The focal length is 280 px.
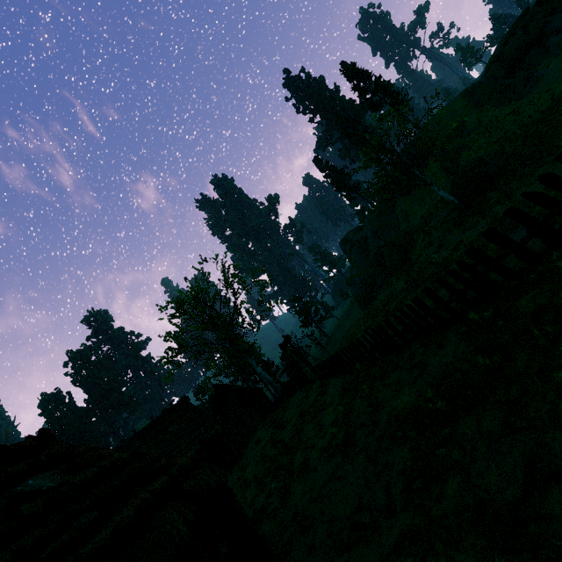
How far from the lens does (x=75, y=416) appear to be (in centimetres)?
6831

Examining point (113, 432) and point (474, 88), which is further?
point (113, 432)

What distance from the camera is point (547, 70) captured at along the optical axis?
24.8m

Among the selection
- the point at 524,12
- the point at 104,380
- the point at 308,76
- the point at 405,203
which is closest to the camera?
the point at 524,12

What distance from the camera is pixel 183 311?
29.2 meters

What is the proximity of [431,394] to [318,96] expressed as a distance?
3099 inches

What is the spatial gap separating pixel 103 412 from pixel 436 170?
86.6m

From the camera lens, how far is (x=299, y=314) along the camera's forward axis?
59.8 m

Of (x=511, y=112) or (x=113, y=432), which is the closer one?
(x=511, y=112)

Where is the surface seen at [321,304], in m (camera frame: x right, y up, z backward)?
(9.99, -5.69, -68.75)

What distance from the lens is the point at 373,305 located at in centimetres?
3644

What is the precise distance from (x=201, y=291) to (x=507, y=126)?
3310cm

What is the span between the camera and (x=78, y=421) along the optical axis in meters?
68.0

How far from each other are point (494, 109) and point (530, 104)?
15.0 feet

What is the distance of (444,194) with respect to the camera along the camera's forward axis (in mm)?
21734

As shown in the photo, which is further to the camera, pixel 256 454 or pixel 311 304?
pixel 311 304

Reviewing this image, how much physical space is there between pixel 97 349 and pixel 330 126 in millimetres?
85218

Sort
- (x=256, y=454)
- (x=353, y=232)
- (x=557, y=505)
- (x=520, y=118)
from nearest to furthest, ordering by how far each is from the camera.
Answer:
1. (x=557, y=505)
2. (x=256, y=454)
3. (x=520, y=118)
4. (x=353, y=232)

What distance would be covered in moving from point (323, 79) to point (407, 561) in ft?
269

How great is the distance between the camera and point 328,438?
1171cm

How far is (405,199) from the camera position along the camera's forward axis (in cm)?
4072

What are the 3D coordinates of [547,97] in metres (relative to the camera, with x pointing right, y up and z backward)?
(22.42, 15.48, -23.64)

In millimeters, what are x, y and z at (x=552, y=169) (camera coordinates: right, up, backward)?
(13956, 5704, -14430)
